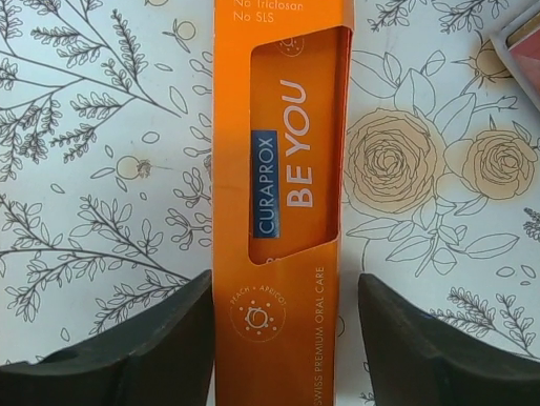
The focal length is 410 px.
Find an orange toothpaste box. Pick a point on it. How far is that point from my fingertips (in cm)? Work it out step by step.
Where the fingertips would meet: at (289, 282), depth ≈ 14.9 cm
Orange toothpaste box: at (284, 27), depth ≈ 11.5 cm
Ahead = object depth - fingertip depth = 11.5 - 14.9 = -3.4 cm
Right of the fingertips ≈ -0.1 cm
Down from the fingertips ≈ -7.5 cm
Straight-line distance = √(ahead² + right² + down²) = √((-3.4)² + (-0.1)² + (-7.5)²) = 8.2 cm
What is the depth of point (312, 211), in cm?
12.5
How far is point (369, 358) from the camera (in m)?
0.130
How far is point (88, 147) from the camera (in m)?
0.152
